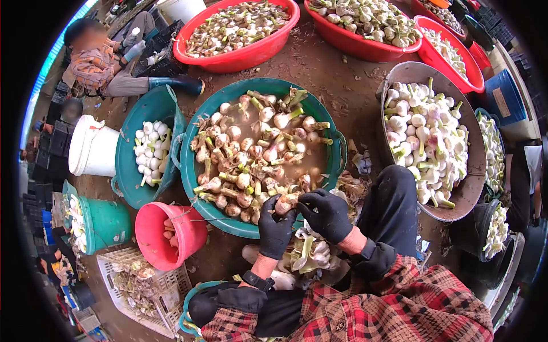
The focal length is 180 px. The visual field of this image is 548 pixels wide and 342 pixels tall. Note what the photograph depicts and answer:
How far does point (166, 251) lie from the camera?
565 millimetres

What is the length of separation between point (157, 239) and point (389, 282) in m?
0.806

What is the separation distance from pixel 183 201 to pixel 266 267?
676 mm

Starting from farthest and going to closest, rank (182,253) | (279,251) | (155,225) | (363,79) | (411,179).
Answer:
(363,79)
(155,225)
(182,253)
(411,179)
(279,251)

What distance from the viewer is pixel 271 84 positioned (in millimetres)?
556

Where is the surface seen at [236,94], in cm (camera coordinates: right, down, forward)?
(-18.4, -30.7, 58.5)

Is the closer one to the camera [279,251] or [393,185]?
[279,251]

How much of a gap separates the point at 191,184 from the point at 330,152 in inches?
19.25

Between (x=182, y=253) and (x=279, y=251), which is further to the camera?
(x=182, y=253)

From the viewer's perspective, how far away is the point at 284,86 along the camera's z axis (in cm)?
55.4

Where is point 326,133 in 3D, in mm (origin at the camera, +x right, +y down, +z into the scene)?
(131, -138, 548)

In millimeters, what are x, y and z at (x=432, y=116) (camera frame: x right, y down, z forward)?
(535, -219, 446)

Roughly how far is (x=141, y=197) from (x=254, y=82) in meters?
0.737

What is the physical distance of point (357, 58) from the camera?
28.18 inches

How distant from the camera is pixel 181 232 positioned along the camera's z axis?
473 mm

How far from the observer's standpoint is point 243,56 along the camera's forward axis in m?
0.613

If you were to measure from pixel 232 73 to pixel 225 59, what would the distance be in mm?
150

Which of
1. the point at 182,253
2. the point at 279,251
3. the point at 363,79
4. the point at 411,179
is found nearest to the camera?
the point at 279,251

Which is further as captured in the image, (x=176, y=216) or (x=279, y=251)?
(x=176, y=216)

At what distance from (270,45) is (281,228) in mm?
742

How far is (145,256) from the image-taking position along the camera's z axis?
1.504 ft

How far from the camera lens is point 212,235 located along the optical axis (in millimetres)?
679

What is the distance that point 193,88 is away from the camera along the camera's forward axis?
69.3 centimetres
